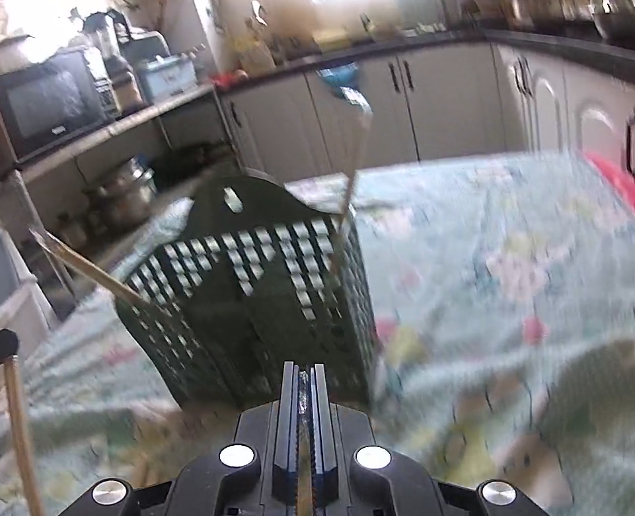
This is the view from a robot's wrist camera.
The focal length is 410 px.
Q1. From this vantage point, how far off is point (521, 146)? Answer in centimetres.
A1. 140.6 centimeters

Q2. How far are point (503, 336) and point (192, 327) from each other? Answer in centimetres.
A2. 23.5 centimeters

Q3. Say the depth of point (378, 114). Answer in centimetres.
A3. 170.8 centimeters

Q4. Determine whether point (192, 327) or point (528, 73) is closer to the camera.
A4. point (192, 327)

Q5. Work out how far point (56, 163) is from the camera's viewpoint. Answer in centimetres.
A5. 92.0 centimeters

